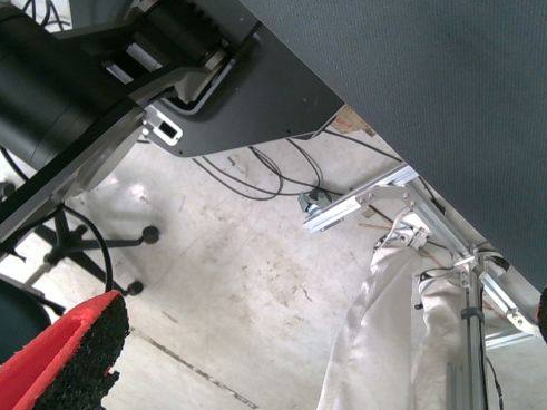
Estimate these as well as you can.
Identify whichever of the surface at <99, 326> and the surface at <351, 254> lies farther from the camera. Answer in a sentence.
In terms of distance to the camera, between the surface at <99, 326> and the surface at <351, 254> the larger belongs to the surface at <351, 254>.
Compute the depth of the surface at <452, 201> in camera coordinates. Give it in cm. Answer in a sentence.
The picture puts the surface at <452, 201> at a depth of 19.7 cm.
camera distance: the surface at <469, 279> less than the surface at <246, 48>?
No.
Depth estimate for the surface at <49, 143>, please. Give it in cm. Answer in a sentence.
The camera's distance to the surface at <49, 143> comes out to 43.2 cm.
